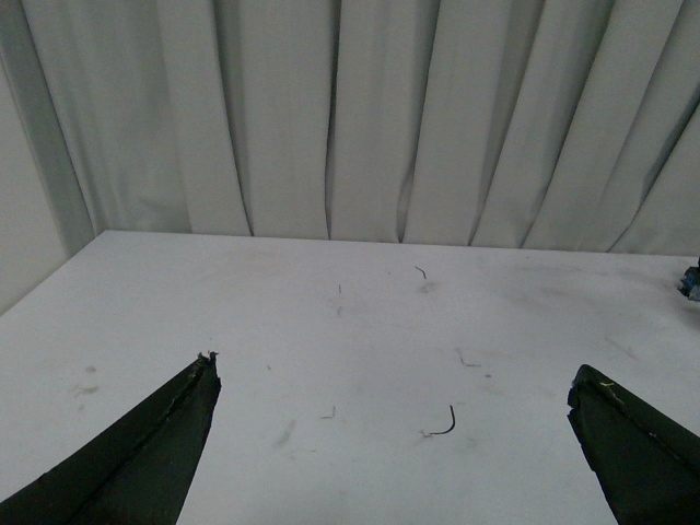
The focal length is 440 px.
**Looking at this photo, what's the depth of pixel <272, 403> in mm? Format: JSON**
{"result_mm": 415}

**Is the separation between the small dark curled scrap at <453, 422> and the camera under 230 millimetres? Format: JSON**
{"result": false}

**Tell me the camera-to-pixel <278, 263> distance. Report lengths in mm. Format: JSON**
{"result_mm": 635}

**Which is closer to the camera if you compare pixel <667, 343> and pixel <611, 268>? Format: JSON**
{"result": "pixel <667, 343>"}

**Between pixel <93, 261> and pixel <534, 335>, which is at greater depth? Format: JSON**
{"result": "pixel <93, 261>"}

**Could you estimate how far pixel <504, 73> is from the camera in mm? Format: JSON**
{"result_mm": 534}

